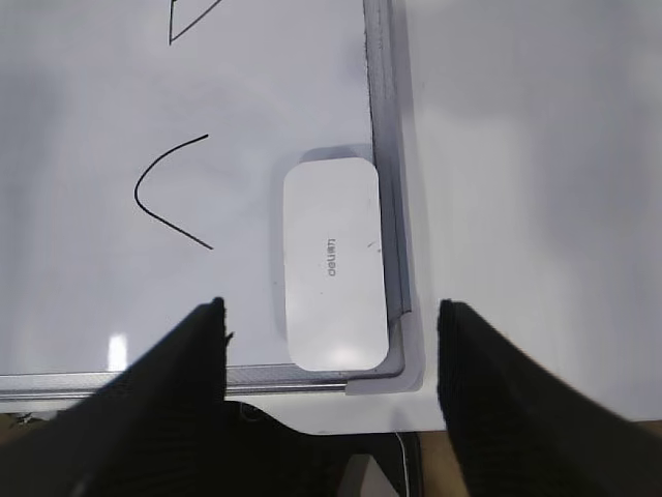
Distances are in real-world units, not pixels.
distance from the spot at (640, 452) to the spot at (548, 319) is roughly 27.4 cm
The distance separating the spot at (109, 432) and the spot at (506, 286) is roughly 29.2 cm.
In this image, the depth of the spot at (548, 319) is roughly 31.8 cm.
